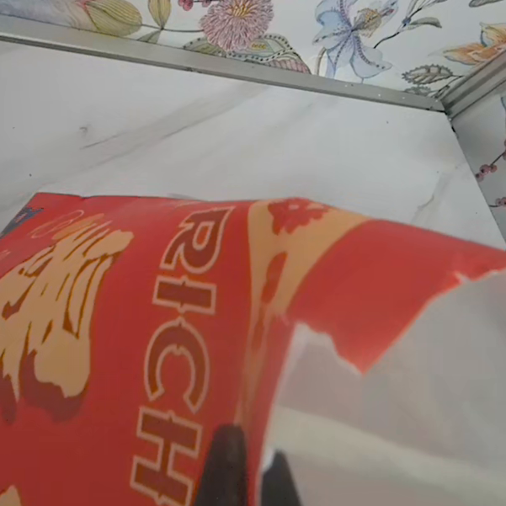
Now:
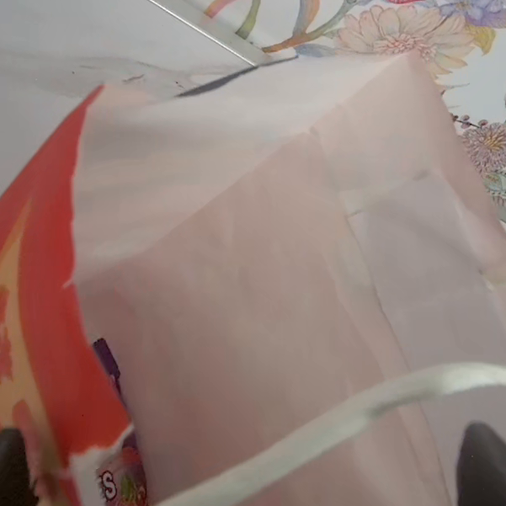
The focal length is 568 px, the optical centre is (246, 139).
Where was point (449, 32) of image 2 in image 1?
out of view
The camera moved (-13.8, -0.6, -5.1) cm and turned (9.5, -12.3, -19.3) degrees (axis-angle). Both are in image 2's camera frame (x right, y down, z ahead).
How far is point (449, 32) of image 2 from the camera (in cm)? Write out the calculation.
Same point in image 1: out of view, so can't triangulate
Estimated depth ≈ 55.5 cm
